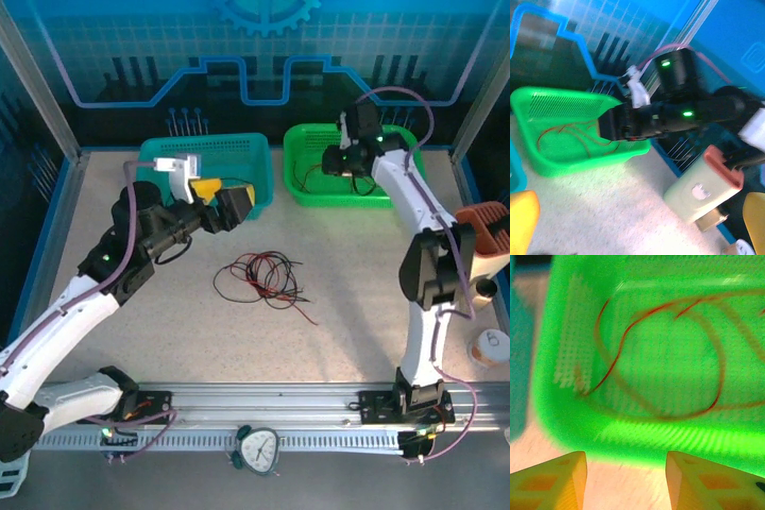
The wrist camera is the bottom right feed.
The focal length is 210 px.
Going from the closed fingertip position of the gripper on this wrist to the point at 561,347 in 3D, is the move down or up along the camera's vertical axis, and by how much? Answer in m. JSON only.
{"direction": "up", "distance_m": 0.074}

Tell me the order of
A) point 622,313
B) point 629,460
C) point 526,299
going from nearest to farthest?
point 629,460 < point 622,313 < point 526,299

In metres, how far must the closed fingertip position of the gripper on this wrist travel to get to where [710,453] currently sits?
0.117

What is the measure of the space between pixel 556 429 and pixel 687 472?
0.150 metres

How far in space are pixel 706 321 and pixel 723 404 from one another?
11.2cm

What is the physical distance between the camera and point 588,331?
0.881 feet

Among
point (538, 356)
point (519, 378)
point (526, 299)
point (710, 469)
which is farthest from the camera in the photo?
point (526, 299)

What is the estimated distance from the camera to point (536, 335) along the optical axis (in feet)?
1.033

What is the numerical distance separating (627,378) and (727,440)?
139mm

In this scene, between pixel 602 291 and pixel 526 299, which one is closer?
pixel 602 291

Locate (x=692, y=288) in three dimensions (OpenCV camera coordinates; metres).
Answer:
(0.075, -0.130, 0.292)

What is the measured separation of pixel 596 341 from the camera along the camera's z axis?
28.6cm

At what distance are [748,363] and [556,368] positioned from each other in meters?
0.230

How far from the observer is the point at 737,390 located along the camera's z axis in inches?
10.37

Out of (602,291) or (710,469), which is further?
(602,291)

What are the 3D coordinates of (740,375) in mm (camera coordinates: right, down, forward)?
(128, -9, 266)

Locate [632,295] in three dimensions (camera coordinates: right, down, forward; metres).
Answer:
(-0.008, -0.126, 0.303)

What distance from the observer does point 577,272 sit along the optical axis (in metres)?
0.238

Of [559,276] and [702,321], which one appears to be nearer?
[559,276]

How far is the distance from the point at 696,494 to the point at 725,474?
1.8 centimetres

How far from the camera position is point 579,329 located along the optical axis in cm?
25.1

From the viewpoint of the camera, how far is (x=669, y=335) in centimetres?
28.7

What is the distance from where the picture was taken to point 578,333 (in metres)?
0.248

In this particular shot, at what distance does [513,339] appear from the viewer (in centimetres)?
24.9

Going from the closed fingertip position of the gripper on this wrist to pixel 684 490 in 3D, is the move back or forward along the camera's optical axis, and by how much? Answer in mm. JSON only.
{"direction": "back", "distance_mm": 24}

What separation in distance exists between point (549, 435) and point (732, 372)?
0.734ft

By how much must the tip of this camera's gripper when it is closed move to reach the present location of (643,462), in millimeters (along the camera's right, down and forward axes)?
(10, 30, 80)
